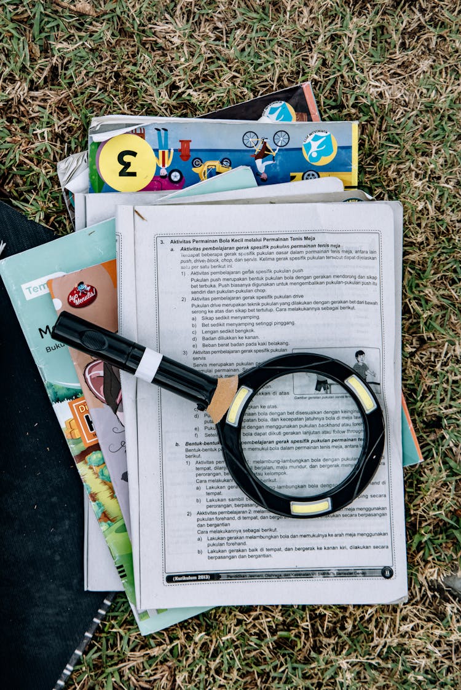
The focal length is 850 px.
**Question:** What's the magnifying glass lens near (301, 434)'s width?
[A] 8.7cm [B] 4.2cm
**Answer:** A

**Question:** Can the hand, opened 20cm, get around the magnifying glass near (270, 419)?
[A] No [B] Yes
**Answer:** B

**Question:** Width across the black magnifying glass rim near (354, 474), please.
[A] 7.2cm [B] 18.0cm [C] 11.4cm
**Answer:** C

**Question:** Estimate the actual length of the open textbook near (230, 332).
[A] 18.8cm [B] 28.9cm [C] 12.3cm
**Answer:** B

